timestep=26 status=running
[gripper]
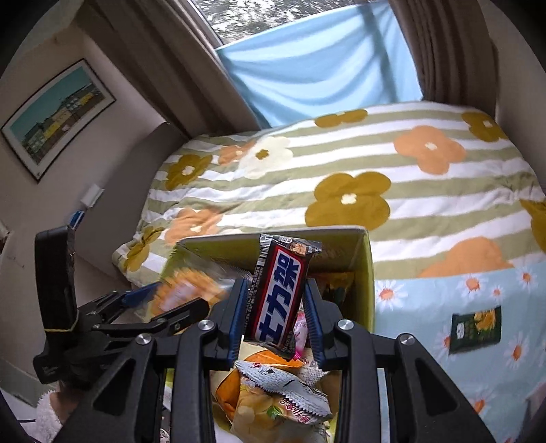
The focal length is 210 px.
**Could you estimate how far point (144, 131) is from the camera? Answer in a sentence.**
The estimated depth of point (144, 131) from the camera is 108.7 cm.

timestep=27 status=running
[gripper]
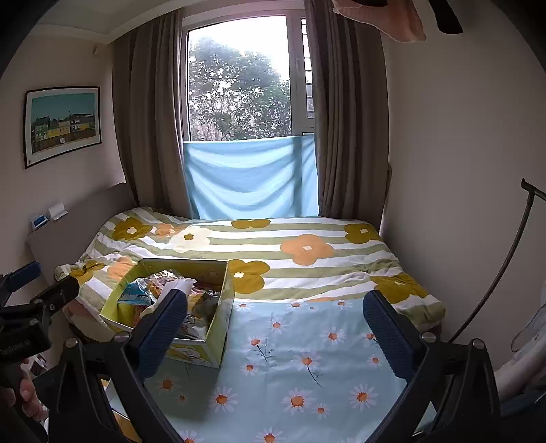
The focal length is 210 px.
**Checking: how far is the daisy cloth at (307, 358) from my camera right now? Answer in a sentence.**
From the viewpoint of this photo, the daisy cloth at (307, 358) is 40.4 cm away.

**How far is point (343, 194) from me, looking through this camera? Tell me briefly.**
Measured from the camera, point (343, 194) is 150.2 cm away.

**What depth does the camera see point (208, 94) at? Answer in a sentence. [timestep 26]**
As far as I can tell, point (208, 94) is 108.7 cm from the camera.

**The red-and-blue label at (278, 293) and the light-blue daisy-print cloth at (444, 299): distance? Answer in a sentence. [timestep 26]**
Taking depth into account, the red-and-blue label at (278, 293) and the light-blue daisy-print cloth at (444, 299) are 26.5 cm apart.

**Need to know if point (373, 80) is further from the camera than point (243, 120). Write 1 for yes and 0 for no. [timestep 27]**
0

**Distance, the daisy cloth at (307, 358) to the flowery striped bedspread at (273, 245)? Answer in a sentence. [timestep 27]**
The daisy cloth at (307, 358) and the flowery striped bedspread at (273, 245) sit about 80.1 cm from each other.

